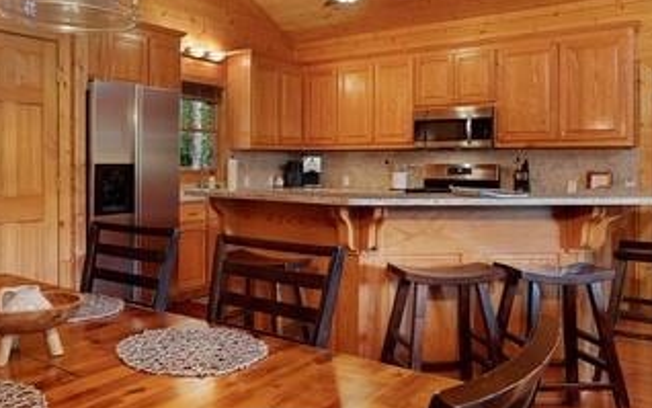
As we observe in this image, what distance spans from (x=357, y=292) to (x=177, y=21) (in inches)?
136

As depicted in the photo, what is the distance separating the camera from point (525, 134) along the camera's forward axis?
560cm

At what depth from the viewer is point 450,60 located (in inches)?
231

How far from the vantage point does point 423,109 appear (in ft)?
19.6

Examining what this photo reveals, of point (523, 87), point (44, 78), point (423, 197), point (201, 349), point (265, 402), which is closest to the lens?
point (265, 402)

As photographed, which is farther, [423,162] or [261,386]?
[423,162]

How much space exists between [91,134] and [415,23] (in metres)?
3.64

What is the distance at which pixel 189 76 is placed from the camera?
5480 mm

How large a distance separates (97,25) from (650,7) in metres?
4.93

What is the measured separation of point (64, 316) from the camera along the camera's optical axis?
1.35m

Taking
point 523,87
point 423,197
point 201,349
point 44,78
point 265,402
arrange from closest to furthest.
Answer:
point 265,402 < point 201,349 < point 423,197 < point 44,78 < point 523,87

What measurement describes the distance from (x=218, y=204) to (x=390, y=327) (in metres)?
1.39

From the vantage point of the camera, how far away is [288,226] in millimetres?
3362

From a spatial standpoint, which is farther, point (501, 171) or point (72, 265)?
point (501, 171)

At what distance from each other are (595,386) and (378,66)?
398cm

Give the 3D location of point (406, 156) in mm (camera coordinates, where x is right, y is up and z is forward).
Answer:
(816, 525, 6446)

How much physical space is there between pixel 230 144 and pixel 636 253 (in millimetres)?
3700

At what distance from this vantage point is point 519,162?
19.5ft

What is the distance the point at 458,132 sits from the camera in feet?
19.1

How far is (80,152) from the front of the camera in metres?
4.01

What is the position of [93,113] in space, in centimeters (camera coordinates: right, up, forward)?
(-173, 67, 404)

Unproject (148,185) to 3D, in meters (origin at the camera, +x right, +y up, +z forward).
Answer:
(-1.44, 0.15, 4.53)

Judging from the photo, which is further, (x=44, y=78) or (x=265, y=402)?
(x=44, y=78)
